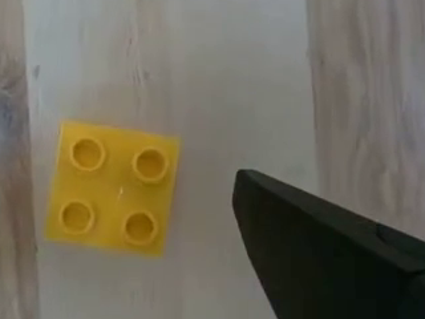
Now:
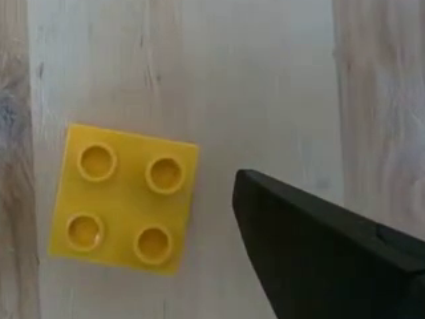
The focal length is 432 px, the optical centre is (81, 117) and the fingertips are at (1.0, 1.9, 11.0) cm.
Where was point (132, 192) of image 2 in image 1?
[119, 181]
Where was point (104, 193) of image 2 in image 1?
[94, 182]
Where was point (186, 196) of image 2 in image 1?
[169, 184]
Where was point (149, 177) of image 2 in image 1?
[135, 167]
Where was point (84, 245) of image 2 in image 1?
[77, 229]
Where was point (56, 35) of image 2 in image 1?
[50, 38]
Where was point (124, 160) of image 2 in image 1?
[112, 152]
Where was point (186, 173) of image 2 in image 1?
[169, 163]
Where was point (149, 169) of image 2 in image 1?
[135, 160]
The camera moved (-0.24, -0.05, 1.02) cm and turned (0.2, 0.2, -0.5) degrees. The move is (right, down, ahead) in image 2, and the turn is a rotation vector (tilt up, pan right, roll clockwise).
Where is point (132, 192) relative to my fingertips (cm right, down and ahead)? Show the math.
Match in image 1: (119, 181)
Lens distortion: small
Corrected for the turn = (119, 181) rotated by (-0.2, -0.2, 0.5) degrees = (117, 183)
Disparity in x = 117 - 132 = -15 px
Pixels from centre = 117 - 81 = 36 px
Depth = (focal length * move right - pixels from centre * move ahead) / disparity = (432 * (-0.24) - 36 * 1.02) / (-15) = (-103.68 - 36.72) / (-15) = -140.4 / (-15) = 9.4 cm
Right of the camera = (x - centre x) * depth / focal length = (132 - 81) * 9.4 / 432 = 1.1 cm
Down from the camera = (y - centre y) * depth / focal length = (192 - 117) * 9.4 / 432 = 1.6 cm
From the fingertips = (right, down, depth) - fingertips = (1.1, 1.6, 9.4) - (1.0, 1.9, 11.0) = (0.1, -0.3, -1.6) cm
Between the fingers? yes
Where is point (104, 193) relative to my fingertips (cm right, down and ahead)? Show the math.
Match in image 1: (94, 182)
Lens distortion: small
Corrected for the turn = (94, 182) rotated by (-0.2, -0.2, 0.5) degrees = (92, 184)
Disparity in x = 92 - 104 = -12 px
Pixels from centre = 92 - 81 = 11 px
Depth = (focal length * move right - pixels from centre * move ahead) / disparity = (432 * (-0.24) - 11 * 1.02) / (-12) = (-103.68 - 11.22) / (-12) = -114.9 / (-12) = 9.6 cm
Right of the camera = (x - centre x) * depth / focal length = (104 - 81) * 9.6 / 432 = 0.5 cm
Down from the camera = (y - centre y) * depth / focal length = (193 - 117) * 9.6 / 432 = 1.7 cm
From the fingertips = (right, down, depth) - fingertips = (0.5, 1.7, 9.6) - (1.0, 1.9, 11.0) = (-0.5, -0.2, -1.4) cm
Between the fingers? yes
